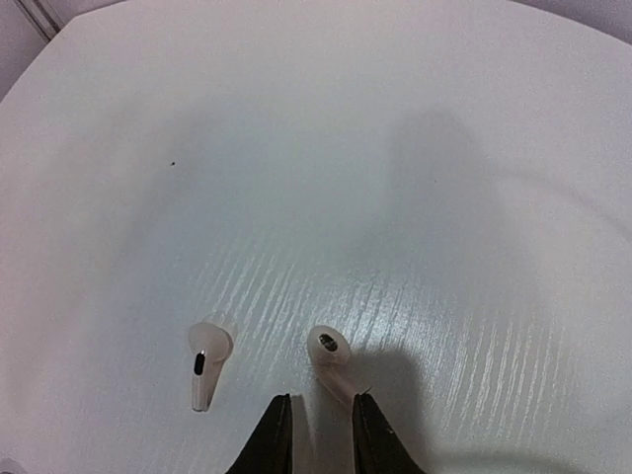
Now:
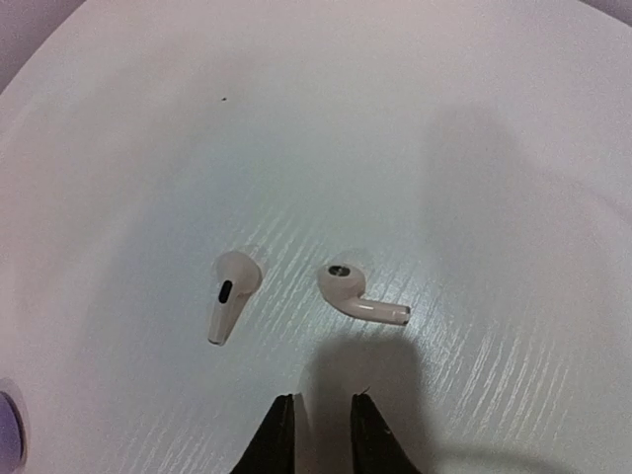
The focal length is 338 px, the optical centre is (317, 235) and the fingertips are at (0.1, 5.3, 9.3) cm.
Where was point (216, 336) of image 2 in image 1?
[199, 404]
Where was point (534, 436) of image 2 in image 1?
[524, 433]
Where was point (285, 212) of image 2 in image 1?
[246, 276]
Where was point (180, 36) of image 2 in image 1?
[125, 99]
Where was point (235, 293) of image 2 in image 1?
[209, 363]
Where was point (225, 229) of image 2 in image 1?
[190, 300]
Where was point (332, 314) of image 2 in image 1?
[303, 372]
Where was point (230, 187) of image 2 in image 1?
[190, 256]
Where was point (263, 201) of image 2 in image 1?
[223, 267]
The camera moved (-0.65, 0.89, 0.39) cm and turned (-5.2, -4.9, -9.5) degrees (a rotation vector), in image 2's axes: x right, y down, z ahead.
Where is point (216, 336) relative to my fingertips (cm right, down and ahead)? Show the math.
Match in image 1: (199, 404)
Lens distortion: too large to triangulate
Estimated depth ≈ 10.8 cm
Right of the camera ≈ -3.4 cm
Down from the camera ≈ 3.4 cm
From the fingertips = (right, down, depth) − fingertips = (-3.4, 3.4, 10.8) − (0.1, 5.3, 9.3) = (-3.5, -1.9, 1.5) cm
Between the fingers? no
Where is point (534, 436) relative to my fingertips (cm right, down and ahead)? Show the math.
Match in image 1: (524, 433)
Lens distortion: too large to triangulate
Estimated depth ≈ 8.2 cm
Right of the camera ≈ 7.3 cm
Down from the camera ≈ 6.7 cm
From the fingertips = (right, down, depth) − fingertips = (7.3, 6.7, 8.2) − (0.1, 5.3, 9.3) = (7.2, 1.4, -1.1) cm
Between the fingers? no
